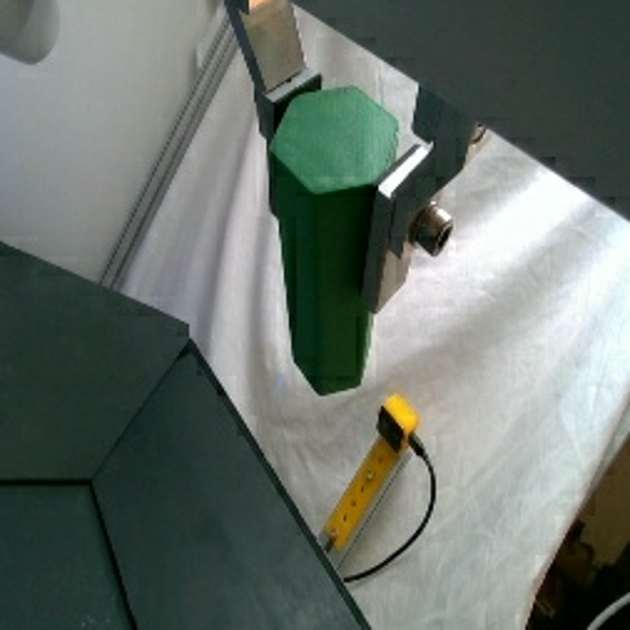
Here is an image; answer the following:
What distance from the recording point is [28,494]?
0.45 metres

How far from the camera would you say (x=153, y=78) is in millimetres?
872

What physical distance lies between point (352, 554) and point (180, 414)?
0.30 metres

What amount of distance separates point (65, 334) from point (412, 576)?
50.5cm

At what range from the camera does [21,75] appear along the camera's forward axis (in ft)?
2.30

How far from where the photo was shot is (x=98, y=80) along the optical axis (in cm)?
79.3

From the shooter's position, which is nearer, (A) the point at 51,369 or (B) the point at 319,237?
(B) the point at 319,237

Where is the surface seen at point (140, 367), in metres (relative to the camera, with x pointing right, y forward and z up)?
(-0.270, 0.596, -0.061)

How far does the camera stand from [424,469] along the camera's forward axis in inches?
21.91

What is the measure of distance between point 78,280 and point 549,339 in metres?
0.62

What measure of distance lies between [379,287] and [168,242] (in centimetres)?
89.8

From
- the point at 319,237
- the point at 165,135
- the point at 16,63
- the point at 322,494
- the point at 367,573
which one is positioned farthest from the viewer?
the point at 165,135

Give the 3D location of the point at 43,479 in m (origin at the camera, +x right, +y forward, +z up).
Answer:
(-0.336, 0.471, -0.153)

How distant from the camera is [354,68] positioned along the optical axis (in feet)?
2.57

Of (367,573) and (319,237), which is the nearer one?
(319,237)

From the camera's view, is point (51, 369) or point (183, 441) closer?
point (51, 369)

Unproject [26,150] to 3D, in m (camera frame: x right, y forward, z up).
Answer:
(-0.568, 0.752, 0.243)

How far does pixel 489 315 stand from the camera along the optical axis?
0.54 meters

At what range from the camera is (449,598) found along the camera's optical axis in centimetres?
42.5

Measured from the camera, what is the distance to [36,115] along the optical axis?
2.428 feet

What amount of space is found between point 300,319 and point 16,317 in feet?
1.52

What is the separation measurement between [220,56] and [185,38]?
8.1 centimetres

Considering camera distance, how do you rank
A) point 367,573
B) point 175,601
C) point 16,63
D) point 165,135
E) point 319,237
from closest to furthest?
1. point 319,237
2. point 175,601
3. point 367,573
4. point 16,63
5. point 165,135
